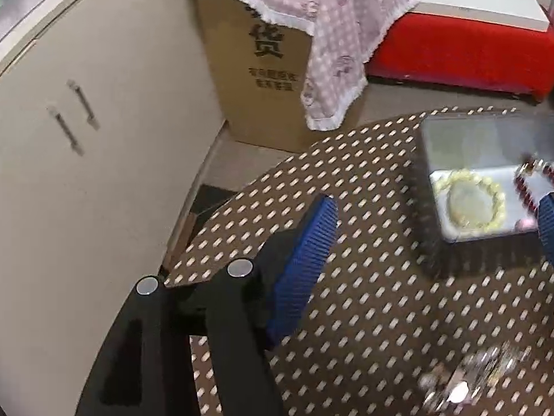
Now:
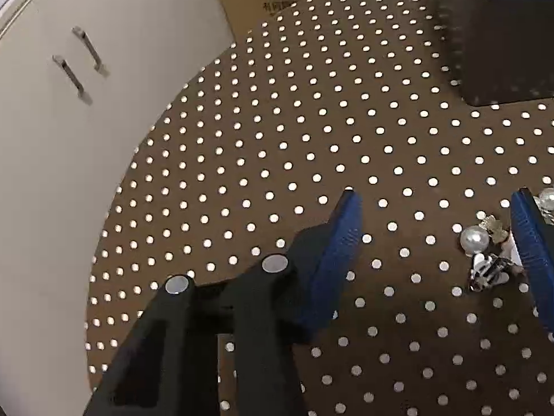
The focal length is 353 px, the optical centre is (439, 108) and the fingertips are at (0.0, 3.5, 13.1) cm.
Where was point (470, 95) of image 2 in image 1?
[431, 274]
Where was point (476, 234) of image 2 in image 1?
[428, 378]
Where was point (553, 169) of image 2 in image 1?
[488, 332]
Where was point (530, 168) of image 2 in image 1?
[471, 330]
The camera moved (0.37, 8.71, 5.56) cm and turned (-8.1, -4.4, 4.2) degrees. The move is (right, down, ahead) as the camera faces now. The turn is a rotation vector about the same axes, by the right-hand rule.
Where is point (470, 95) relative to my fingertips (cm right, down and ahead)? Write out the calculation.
Match in image 1: (431, 274)
Lens distortion: too large to triangulate
Estimated depth ≈ 17.7 cm
Right of the camera = (x - centre x) · depth / focal length = (470 - 439) · 17.7 / 353 = 1.6 cm
Down from the camera = (y - centre y) · depth / focal length = (95 - 108) · 17.7 / 353 = -0.7 cm
From the fingertips = (right, down, depth) - fingertips = (1.6, -0.7, 17.7) - (0.0, 3.5, 13.1) = (1.6, -4.2, 4.6) cm
Would closing now pinch that exact spot? no
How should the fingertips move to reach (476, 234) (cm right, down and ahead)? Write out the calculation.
Match in image 1: (428, 378)
Lens distortion: too large to triangulate
Estimated depth ≈ 12.9 cm
Right of the camera ≈ 1.4 cm
Down from the camera ≈ 4.8 cm
From the fingertips = (right, down, depth) - fingertips = (1.4, 4.8, 12.9) - (0.0, 3.5, 13.1) = (1.4, 1.3, -0.2) cm
Would closing now pinch that exact spot? maybe
